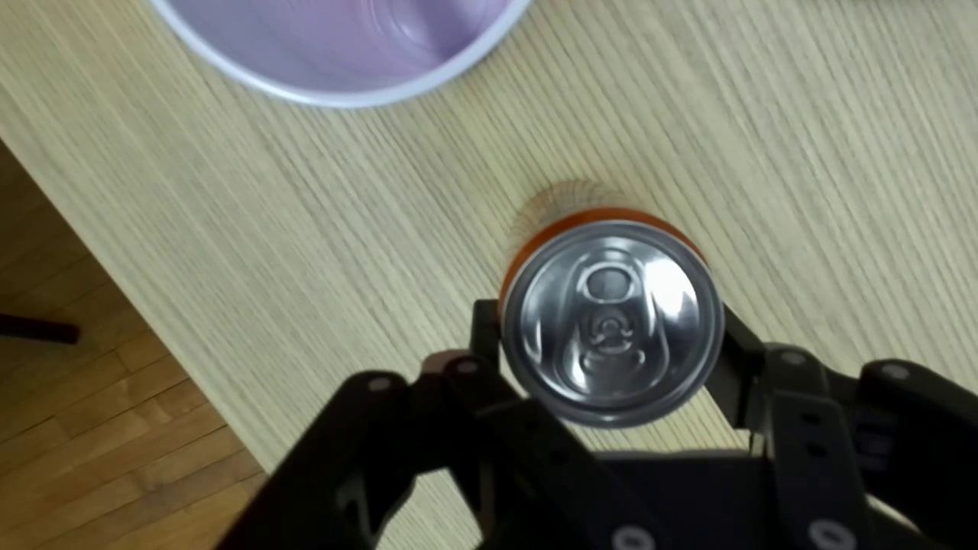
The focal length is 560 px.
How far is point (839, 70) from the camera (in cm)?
21.3
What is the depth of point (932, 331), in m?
0.232
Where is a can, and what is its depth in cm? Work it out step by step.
Location: (609, 296)
Opposite edges: (501, 285), (722, 332)
Size in pixels = √((722 - 501)² + (332 - 285)²) = 226 px
Actual size ≈ 5.6 cm
Distance = focal length · actual size / size in pixels = 560 · 5.6 / 226 = 13.9 cm
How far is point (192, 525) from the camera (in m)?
1.152
